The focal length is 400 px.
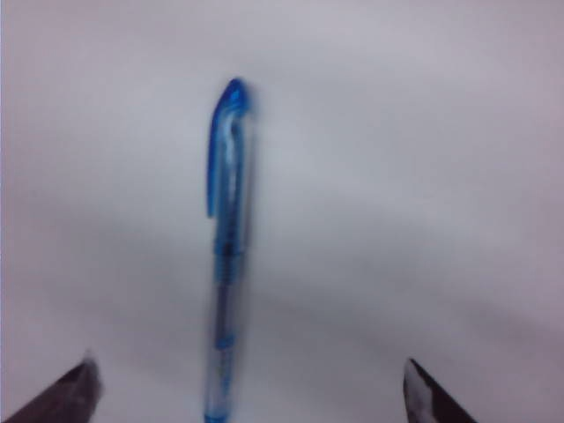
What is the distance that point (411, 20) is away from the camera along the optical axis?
0.497 feet

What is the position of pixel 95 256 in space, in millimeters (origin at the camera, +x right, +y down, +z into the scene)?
(-82, 20, 173)

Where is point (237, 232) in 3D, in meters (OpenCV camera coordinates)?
(-0.020, 0.009, 0.163)

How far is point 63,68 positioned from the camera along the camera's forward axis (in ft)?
0.549

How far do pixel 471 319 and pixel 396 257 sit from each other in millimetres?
40

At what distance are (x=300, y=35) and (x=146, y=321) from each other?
0.441ft

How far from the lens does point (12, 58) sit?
0.170 metres

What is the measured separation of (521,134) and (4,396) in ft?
0.823

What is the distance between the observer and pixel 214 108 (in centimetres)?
16.1

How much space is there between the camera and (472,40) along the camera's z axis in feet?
0.493

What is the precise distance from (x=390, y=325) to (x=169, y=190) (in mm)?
107

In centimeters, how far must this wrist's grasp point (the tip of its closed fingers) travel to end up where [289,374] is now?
8.3

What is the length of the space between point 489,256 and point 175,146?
0.134 meters

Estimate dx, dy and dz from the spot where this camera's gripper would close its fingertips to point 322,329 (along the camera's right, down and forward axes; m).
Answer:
(0.024, 0.013, 0.072)

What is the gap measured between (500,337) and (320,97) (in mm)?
121

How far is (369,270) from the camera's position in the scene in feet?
0.535

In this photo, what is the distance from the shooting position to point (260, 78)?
0.159m

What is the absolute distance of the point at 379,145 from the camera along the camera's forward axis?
0.158 meters

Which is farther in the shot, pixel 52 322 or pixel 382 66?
pixel 52 322

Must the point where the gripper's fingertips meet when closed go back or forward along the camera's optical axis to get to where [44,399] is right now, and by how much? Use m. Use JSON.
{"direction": "back", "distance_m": 0.020}

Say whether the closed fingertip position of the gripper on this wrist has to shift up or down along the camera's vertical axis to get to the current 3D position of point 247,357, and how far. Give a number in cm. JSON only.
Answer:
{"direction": "down", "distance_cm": 2.6}

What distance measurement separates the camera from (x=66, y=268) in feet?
0.575

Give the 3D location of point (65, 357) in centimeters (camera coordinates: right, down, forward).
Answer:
(-9.9, 6.6, 18.0)
